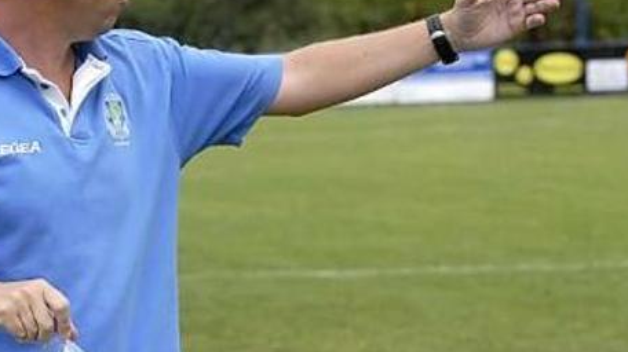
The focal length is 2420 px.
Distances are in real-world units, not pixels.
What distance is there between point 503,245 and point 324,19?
50.6 m

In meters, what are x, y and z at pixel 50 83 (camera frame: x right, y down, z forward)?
(-0.48, -0.17, 4.44)

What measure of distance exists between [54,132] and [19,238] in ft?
0.66

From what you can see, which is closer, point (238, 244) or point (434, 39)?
point (434, 39)

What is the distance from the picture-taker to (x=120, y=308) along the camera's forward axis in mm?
4492

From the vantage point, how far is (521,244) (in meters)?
19.3

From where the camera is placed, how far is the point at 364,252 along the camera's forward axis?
19.1 m

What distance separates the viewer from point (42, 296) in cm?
415

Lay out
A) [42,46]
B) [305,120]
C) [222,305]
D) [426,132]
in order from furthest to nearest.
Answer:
[305,120]
[426,132]
[222,305]
[42,46]

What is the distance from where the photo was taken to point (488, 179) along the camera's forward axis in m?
26.3

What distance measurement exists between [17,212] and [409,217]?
17621mm

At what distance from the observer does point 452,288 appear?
16376 mm

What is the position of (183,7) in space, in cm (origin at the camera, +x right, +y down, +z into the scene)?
(-361, -468, 6704)

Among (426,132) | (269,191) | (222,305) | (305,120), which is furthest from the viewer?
(305,120)

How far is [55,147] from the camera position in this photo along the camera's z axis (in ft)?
14.3

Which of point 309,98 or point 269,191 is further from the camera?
point 269,191

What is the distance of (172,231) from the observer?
15.6ft

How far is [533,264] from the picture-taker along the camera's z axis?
17.7 metres

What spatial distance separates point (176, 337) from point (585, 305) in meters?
10.6

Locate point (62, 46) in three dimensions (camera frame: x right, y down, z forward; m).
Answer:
(-0.47, -0.24, 4.49)

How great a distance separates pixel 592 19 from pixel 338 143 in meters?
35.1

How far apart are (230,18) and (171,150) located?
63.3 m

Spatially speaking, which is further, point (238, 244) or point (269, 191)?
point (269, 191)
